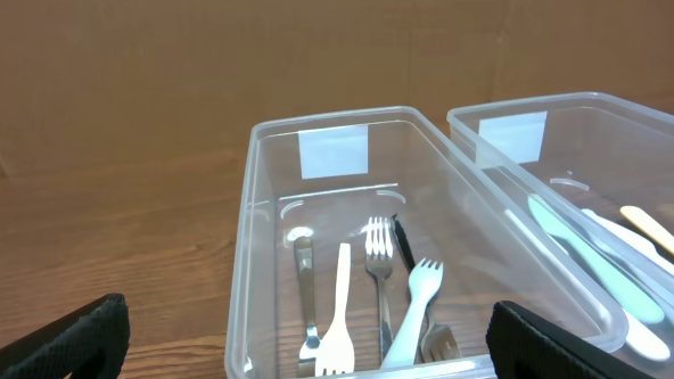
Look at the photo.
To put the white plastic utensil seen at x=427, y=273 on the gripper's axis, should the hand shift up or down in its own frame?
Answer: Down.
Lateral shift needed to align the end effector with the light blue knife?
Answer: Right by 0.242 metres.
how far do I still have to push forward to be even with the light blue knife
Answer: 0.149 metres.
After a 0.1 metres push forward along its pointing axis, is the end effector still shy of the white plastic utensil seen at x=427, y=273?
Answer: Yes.
